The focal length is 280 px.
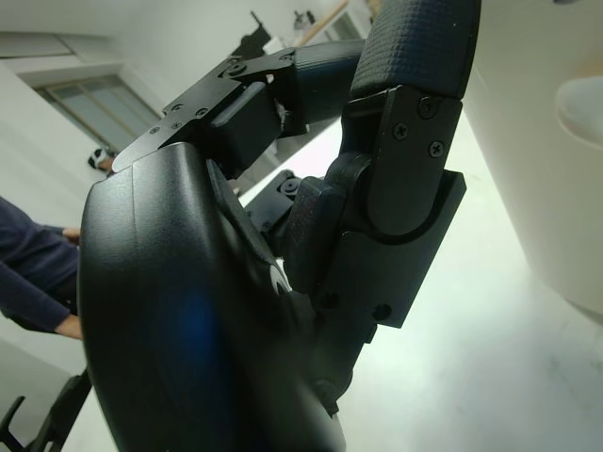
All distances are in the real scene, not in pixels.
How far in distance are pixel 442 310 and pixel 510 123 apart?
5.34 inches

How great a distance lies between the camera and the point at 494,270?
17.9 centimetres

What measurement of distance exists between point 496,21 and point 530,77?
0.057ft

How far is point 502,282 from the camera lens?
0.17 m

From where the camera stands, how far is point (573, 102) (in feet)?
0.20

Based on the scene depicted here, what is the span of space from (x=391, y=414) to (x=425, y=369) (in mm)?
33

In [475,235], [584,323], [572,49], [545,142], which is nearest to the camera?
[572,49]

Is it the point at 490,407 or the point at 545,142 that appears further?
the point at 490,407

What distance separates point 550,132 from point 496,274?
0.414ft

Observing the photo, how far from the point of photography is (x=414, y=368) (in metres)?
0.17

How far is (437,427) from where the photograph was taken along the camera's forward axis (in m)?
0.14

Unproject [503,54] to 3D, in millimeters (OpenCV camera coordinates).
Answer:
(56, -44, 74)

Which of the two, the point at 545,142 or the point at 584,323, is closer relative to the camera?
the point at 545,142

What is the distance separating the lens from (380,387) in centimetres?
17.9

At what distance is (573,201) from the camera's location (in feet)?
0.30

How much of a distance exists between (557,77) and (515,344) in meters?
0.14

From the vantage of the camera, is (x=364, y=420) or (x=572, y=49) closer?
(x=572, y=49)

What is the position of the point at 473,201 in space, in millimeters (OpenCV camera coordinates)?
(144, -14, 225)

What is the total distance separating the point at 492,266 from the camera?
0.596ft

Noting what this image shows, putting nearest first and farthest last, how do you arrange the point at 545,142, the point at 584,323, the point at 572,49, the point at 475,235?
the point at 572,49 < the point at 545,142 < the point at 584,323 < the point at 475,235

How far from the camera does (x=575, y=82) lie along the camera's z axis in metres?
0.06

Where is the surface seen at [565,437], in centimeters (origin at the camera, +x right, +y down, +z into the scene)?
(11.3, 9.1, 10.9)
